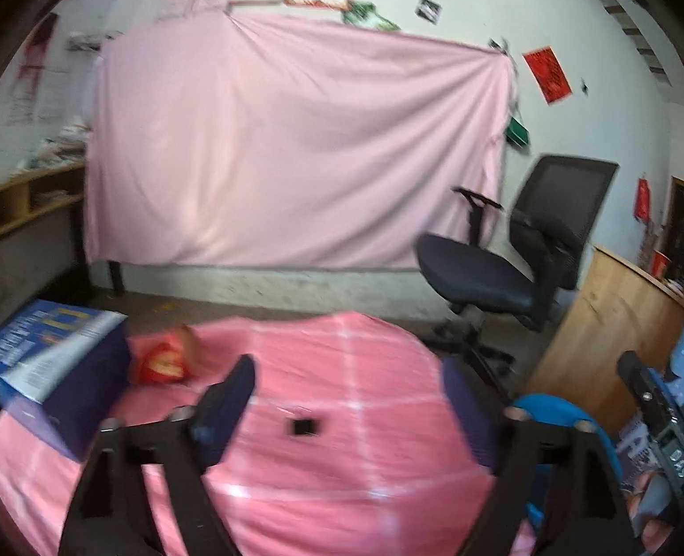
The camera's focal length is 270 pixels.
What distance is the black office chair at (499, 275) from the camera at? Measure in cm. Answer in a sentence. The black office chair at (499, 275) appears at a camera distance of 68.9 centimeters.
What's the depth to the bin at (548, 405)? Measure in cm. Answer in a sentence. The bin at (548, 405) lies at roughly 31.9 centimeters from the camera.
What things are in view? Office chair, pink cloths, blue box, red packet, blue tub, wooden furniture
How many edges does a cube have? Twelve edges
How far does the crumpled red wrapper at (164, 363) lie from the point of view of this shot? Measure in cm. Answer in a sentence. Along the camera's viewing axis, the crumpled red wrapper at (164, 363) is 21.6 centimeters out.
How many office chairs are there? One
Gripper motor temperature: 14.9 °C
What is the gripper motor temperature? The gripper motor temperature is 14.9 °C.
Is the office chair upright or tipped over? The office chair is standing upright.
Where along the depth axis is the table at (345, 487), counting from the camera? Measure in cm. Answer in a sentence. In camera coordinates, the table at (345, 487) has a depth of 16.0 centimeters.
